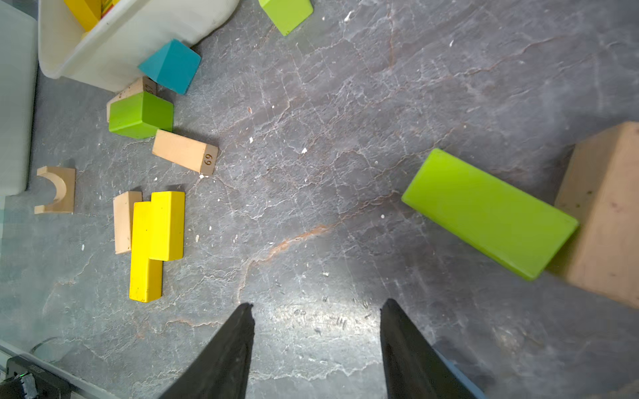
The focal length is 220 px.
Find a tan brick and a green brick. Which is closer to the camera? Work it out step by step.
Tan brick: at (123, 223), depth: about 24.0 cm
Green brick: at (488, 213), depth: about 9.7 cm
Depths: 9.7 < 24.0
Answer: green brick
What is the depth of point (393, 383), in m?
0.083
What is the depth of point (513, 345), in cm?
11.3
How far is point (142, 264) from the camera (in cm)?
21.7
